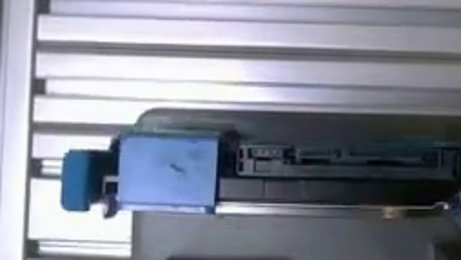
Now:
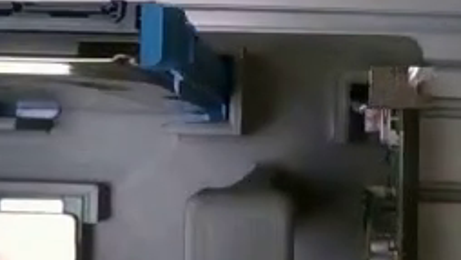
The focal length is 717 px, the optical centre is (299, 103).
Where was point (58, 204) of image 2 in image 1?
out of view
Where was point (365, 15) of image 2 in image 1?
out of view
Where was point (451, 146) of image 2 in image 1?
out of view
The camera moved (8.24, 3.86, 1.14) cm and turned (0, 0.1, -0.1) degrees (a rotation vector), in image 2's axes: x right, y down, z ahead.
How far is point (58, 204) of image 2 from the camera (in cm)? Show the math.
Same point in image 1: out of view, so can't triangulate
Depth ~ 31.8 cm
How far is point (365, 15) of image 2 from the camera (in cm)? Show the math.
Same point in image 1: out of view, so can't triangulate
Depth ~ 33.9 cm
